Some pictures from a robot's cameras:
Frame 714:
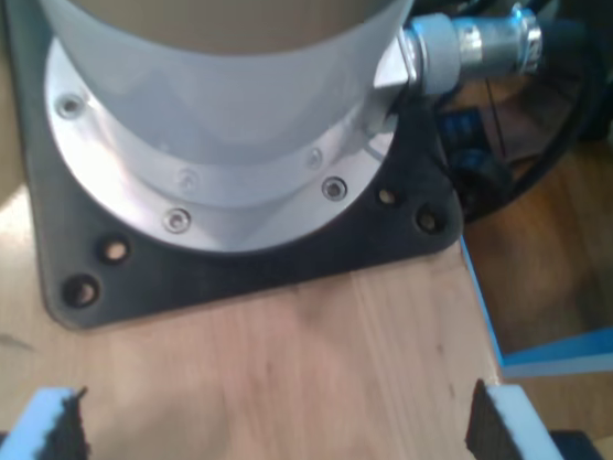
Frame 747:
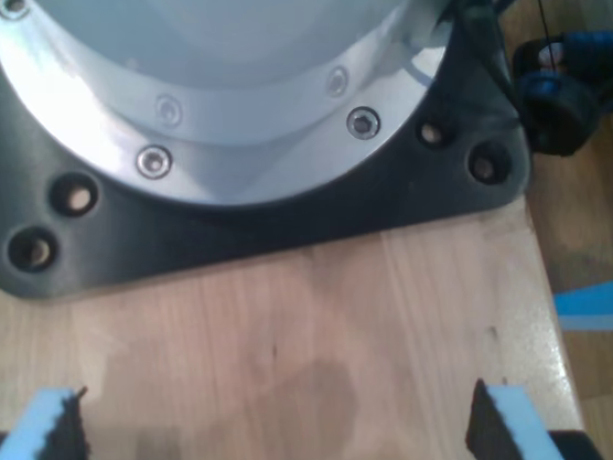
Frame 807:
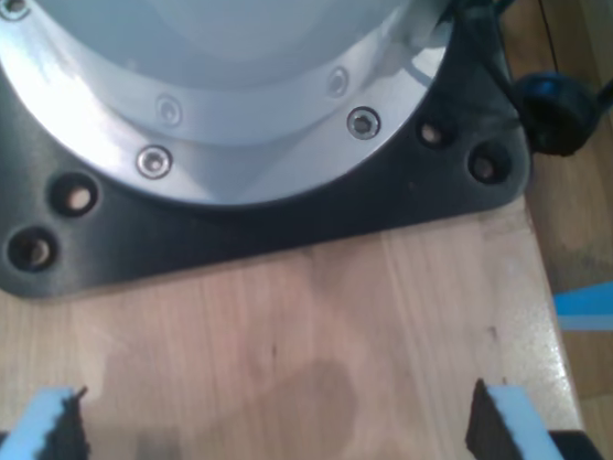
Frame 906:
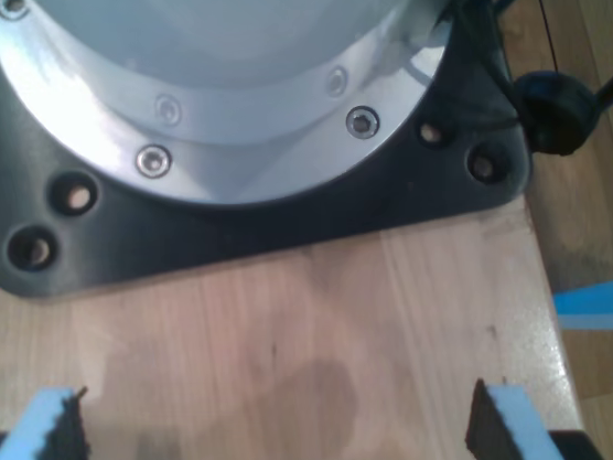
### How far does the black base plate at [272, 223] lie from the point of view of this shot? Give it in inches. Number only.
7.1

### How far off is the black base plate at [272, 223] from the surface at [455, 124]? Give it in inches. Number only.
2.3

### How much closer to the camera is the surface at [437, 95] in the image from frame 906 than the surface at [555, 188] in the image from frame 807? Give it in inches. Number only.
33.9

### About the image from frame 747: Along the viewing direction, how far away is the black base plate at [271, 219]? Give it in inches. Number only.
7.1

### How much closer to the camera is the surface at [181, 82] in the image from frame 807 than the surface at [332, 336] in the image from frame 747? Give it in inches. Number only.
1.9

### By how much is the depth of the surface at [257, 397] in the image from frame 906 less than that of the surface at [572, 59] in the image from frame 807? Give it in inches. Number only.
36.1

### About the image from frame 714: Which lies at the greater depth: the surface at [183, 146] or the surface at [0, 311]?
surface at [0, 311]

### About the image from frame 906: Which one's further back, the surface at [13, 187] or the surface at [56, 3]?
surface at [13, 187]

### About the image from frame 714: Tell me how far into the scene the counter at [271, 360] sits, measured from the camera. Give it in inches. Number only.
9.1

